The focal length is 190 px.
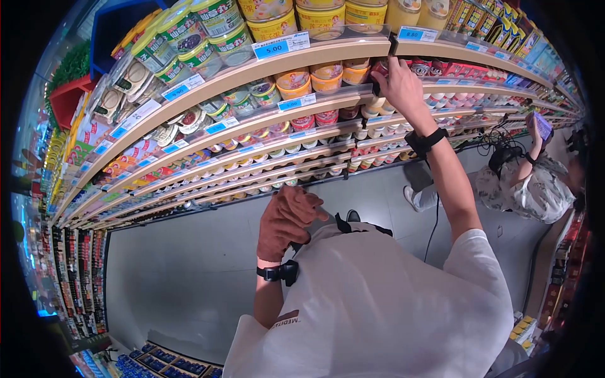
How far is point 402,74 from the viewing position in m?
0.320

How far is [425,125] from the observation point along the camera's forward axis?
0.330m

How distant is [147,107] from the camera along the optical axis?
27.0cm

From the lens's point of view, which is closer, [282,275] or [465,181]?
[465,181]

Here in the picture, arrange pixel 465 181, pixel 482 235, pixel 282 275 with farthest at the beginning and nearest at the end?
pixel 282 275 → pixel 465 181 → pixel 482 235

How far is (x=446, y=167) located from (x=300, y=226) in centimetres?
37.8

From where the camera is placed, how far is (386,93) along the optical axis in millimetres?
365

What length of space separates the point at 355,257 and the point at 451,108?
73.7 centimetres

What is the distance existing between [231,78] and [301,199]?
1.080ft

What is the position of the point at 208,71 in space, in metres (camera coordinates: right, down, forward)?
(-0.176, -0.210, 0.270)

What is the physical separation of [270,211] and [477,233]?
449 millimetres

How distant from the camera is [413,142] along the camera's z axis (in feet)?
1.281

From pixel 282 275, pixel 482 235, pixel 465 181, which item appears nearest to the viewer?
pixel 482 235

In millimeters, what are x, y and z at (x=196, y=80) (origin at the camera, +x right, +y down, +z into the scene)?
(-202, -198, 275)

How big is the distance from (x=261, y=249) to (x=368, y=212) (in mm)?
1197

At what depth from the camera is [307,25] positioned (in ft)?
0.809

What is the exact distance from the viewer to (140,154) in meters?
0.441

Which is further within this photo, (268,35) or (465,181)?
(465,181)

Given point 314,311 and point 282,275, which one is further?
point 282,275

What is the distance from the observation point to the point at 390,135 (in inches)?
33.51

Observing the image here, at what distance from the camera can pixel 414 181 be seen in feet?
4.385

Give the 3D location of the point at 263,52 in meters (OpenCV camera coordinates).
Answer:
(-0.073, -0.229, 0.263)

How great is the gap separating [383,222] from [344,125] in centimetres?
106.8
